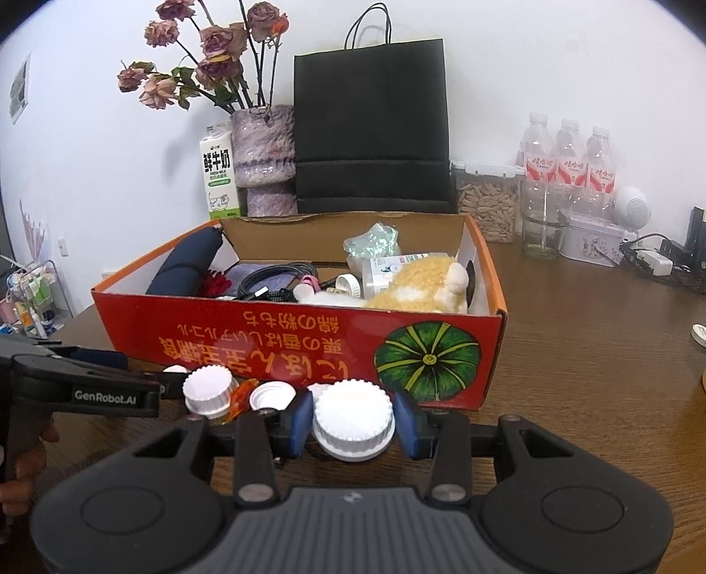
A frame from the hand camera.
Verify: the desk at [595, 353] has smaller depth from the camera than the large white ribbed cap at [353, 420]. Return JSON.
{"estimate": false}
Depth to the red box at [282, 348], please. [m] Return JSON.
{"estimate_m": 0.198}
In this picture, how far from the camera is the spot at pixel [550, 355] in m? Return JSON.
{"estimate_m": 0.235}
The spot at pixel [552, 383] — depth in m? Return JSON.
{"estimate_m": 0.207}
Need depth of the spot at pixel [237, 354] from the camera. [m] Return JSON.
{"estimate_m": 0.211}
